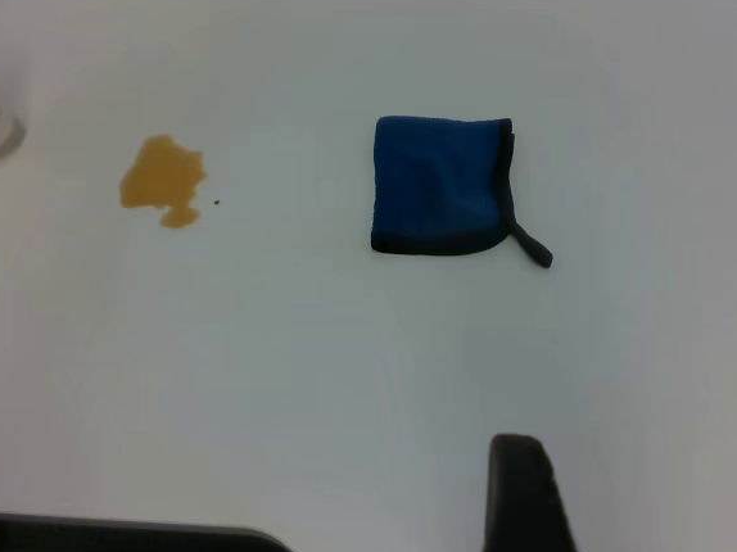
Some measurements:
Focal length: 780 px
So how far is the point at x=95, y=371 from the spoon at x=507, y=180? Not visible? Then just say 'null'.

null

In terms of depth, which comes first from the camera: the point at x=5, y=87 or the rag? Not visible? Then just say 'null'.

The nearer one is the rag.

